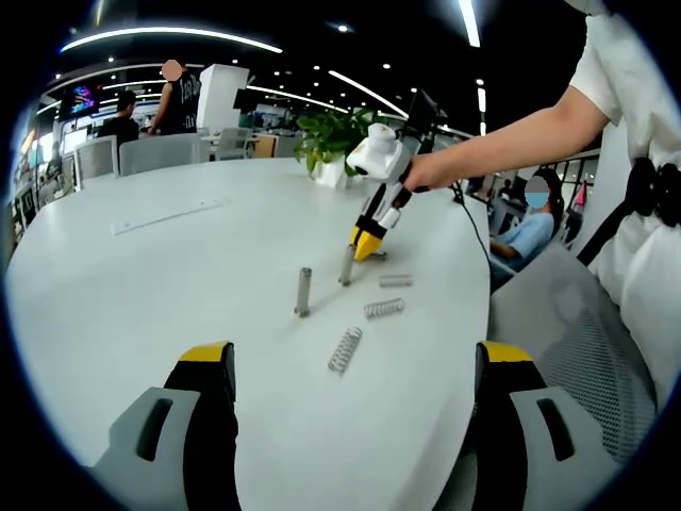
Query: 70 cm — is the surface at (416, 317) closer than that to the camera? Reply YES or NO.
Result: YES.
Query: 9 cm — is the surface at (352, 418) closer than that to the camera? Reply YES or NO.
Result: NO.
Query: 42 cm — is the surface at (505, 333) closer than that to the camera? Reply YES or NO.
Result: YES.
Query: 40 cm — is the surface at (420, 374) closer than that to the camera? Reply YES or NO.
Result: YES.
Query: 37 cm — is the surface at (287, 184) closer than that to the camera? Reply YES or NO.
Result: NO.
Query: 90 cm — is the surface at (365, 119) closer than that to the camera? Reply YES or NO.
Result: YES.
